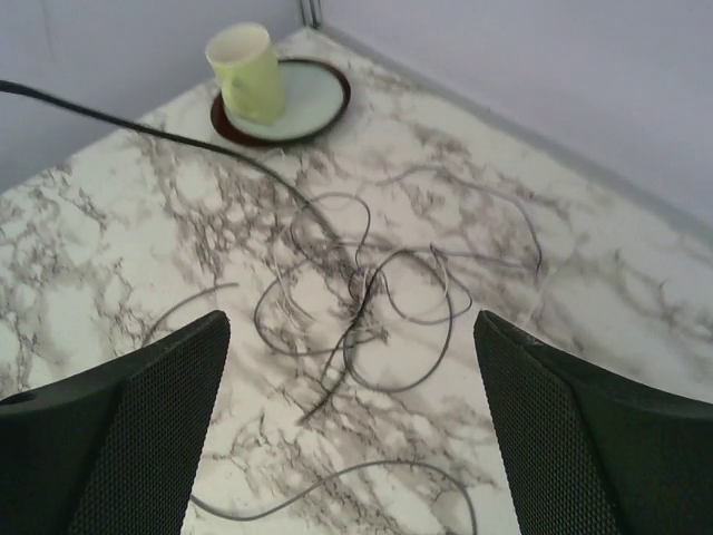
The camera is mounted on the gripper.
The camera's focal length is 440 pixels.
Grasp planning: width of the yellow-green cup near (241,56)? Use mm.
75 mm
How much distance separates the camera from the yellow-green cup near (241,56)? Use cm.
56.2 cm
